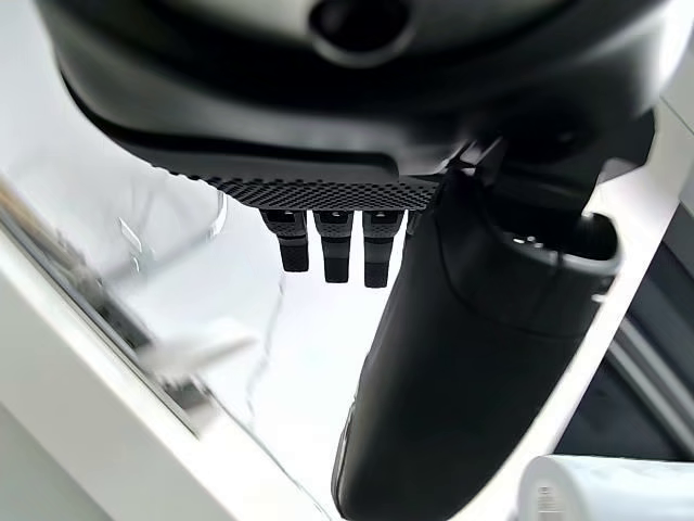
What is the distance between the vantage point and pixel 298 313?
30.48 inches

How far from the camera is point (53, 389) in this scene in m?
0.177

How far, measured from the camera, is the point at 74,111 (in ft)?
2.435

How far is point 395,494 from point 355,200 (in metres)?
0.081

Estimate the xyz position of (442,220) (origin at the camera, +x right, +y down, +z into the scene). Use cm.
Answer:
(1.4, -0.9, 5.8)

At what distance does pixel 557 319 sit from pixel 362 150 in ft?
0.135

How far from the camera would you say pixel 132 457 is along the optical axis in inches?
7.23

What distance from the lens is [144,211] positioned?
2.366 ft

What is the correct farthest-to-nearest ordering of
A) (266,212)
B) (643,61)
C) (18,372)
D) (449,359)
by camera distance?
(18,372)
(266,212)
(449,359)
(643,61)

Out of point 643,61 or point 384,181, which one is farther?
point 384,181

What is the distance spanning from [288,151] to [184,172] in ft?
0.078

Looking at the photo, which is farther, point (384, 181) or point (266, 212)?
point (266, 212)

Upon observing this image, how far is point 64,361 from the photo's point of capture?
0.186 metres

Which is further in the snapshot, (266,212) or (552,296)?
(266,212)

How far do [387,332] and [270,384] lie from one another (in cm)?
70.4

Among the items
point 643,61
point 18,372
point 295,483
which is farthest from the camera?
point 295,483

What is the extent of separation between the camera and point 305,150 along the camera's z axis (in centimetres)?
5.4

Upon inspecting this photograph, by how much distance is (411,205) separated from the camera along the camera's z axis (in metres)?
0.104

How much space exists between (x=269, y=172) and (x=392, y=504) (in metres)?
0.086

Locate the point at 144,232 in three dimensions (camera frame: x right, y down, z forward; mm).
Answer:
(-471, -86, 707)

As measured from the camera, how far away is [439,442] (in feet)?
0.227

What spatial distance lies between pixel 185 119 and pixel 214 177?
0.74 inches

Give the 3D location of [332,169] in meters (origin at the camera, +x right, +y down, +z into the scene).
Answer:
(-0.006, -0.019, 0.060)
